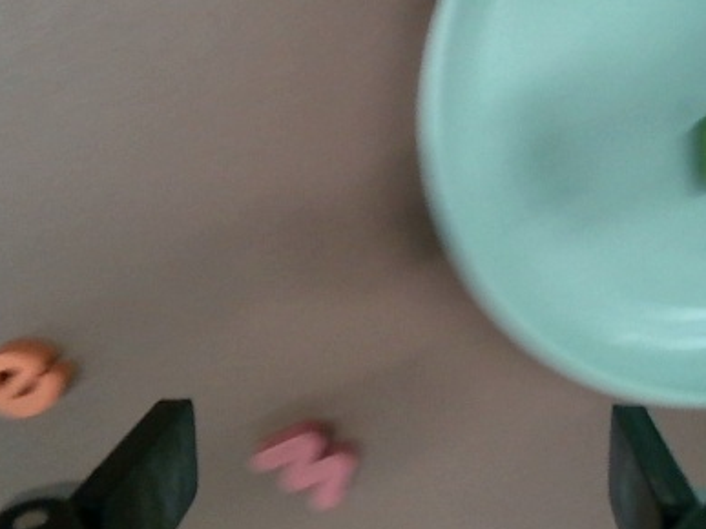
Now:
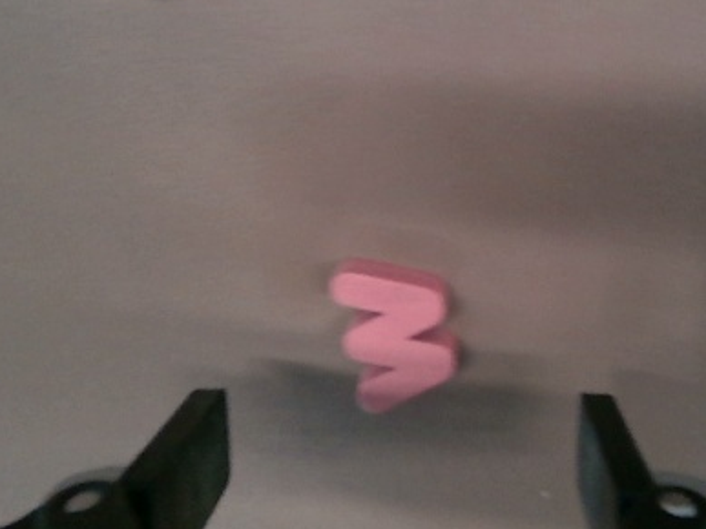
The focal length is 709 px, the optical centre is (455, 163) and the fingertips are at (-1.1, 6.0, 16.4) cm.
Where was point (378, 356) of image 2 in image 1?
[303, 482]
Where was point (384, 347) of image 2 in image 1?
[303, 475]
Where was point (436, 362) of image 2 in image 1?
[338, 464]
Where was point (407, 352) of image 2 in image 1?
[319, 470]
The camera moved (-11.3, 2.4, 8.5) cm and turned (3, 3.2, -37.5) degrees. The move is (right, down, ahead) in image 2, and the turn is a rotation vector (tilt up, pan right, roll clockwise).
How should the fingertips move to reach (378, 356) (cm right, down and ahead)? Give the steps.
Match in image 1: (303, 482)
Lens distortion: small
With the camera's turn undone = (303, 482) rotated by (-3, -3.2, 37.5) degrees = (77, 353)
Parallax in x = 77 - 378 = -301 px
Pixels from centre = 77 - 455 = -378 px
Depth = (focal length * move right - pixels from centre * move ahead) / parallax = (709 * (-11.3) - (-378) * 8.5) / (-301) = (-8011.7 - (-3213)) / (-301) = -4798.7 / (-301) = 15.9 cm
Right of the camera = (x - centre x) * depth / focal length = (378 - 455) * 15.9 / 709 = -1.7 cm
Down from the camera = (y - centre y) * depth / focal length = (356 - 163) * 15.9 / 709 = 4.3 cm
From the fingertips = (right, down, depth) - fingertips = (-1.7, 4.3, 15.9) - (-1.1, 6.0, 16.4) = (-0.6, -1.7, -0.5) cm
Between the fingers? maybe
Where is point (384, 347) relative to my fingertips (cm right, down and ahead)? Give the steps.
Match in image 1: (303, 475)
Lens distortion: small
With the camera's turn undone = (303, 475) rotated by (-3, -3.2, 37.5) degrees = (82, 347)
Parallax in x = 82 - 384 = -302 px
Pixels from centre = 82 - 455 = -373 px
Depth = (focal length * move right - pixels from centre * move ahead) / parallax = (709 * (-11.3) - (-373) * 8.5) / (-302) = (-8011.7 - (-3170.5)) / (-302) = -4841.2 / (-302) = 16.0 cm
Right of the camera = (x - centre x) * depth / focal length = (384 - 455) * 16.0 / 709 = -1.6 cm
Down from the camera = (y - centre y) * depth / focal length = (347 - 163) * 16.0 / 709 = 4.2 cm
From the fingertips = (right, down, depth) - fingertips = (-1.6, 4.2, 16.0) - (-1.1, 6.0, 16.4) = (-0.5, -1.8, -0.4) cm
Between the fingers? no
